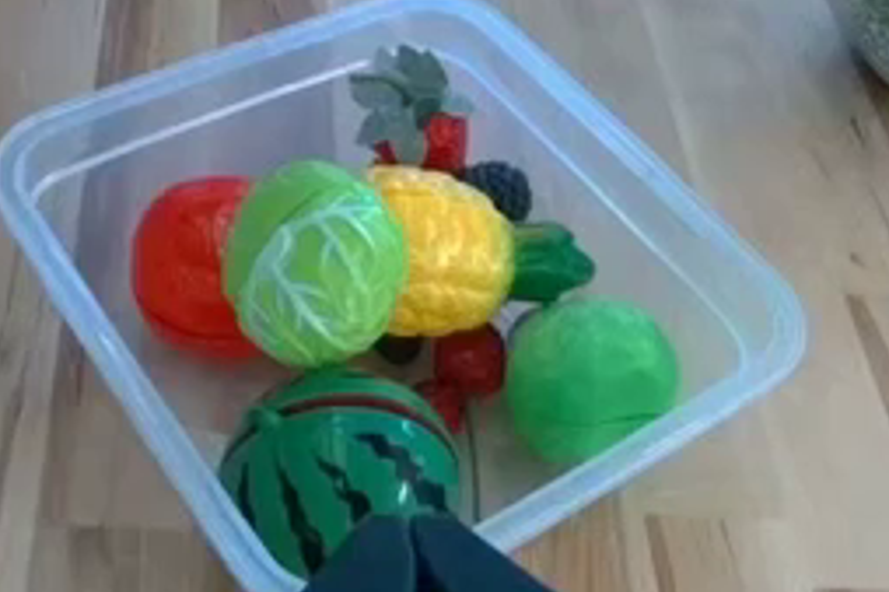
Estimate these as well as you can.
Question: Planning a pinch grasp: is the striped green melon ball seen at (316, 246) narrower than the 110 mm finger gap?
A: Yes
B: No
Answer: A

